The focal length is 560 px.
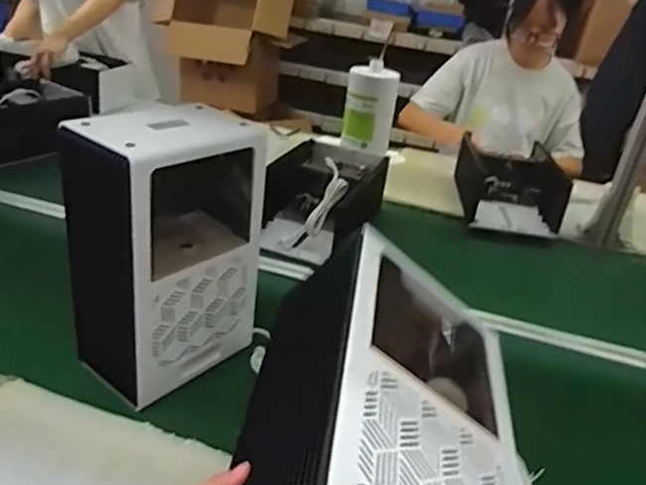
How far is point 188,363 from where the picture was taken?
768mm

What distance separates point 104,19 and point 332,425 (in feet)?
5.64

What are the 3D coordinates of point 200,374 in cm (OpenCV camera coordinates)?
(-17.4, 18.7, 79.8)

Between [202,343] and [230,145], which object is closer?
[230,145]

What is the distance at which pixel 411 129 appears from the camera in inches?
74.52

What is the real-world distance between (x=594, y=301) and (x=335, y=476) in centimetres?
113.9

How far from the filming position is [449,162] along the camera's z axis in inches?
63.57

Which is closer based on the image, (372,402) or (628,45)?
(372,402)

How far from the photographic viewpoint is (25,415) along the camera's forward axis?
0.69 m

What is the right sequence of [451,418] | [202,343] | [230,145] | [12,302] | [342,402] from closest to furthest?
1. [342,402]
2. [451,418]
3. [230,145]
4. [202,343]
5. [12,302]

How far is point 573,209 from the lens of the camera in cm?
138.6

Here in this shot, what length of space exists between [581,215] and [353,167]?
57.8 cm

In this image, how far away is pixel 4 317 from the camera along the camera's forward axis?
1489mm

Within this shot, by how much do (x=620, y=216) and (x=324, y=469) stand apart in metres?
1.13

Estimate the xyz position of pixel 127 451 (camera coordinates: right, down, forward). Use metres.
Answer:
(-0.229, 0.244, 0.658)

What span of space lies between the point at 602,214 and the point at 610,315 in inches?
9.39

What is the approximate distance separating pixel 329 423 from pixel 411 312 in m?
0.21

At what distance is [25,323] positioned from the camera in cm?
151.7

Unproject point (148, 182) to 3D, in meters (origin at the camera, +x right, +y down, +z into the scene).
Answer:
(-0.186, -0.064, 0.597)

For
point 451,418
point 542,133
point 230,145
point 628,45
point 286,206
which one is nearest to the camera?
point 451,418

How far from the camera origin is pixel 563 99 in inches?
70.28

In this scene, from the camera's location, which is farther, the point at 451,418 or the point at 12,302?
the point at 12,302

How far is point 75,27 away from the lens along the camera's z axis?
167.3 centimetres
